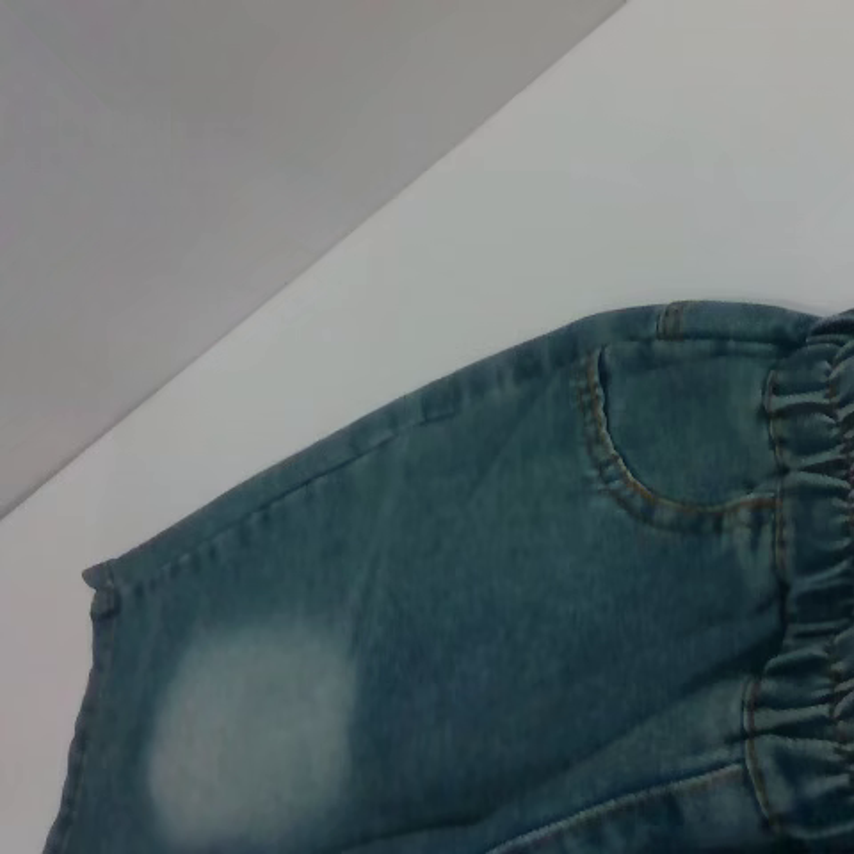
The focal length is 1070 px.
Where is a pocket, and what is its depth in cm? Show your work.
Position in the image: (673, 418)
Endpoints: (676, 342), (676, 529)
Size in the image = 529 - 342 = 187 px
Actual size ~ 6.6 cm
Distance = focal length * actual size / size in the image = 1070 * 6.6 / 187 = 37.8 cm
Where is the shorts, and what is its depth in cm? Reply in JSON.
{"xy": [662, 582], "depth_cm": 35.3}
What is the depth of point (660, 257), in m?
0.406
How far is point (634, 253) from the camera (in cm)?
41.6
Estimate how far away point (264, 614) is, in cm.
51.8
